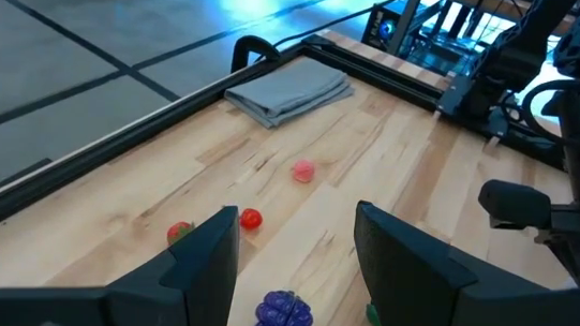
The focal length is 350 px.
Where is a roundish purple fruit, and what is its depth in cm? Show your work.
Location: (284, 312)
Edges: (257, 319), (312, 319)
Size in the image = 312 - 257 = 55 px
Actual size ≈ 4.7 cm
Depth = focal length × actual size / size in the image = 350 × 4.7 / 55 = 29.9 cm
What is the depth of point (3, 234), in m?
0.350
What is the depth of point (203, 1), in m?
3.317
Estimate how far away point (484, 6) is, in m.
1.628
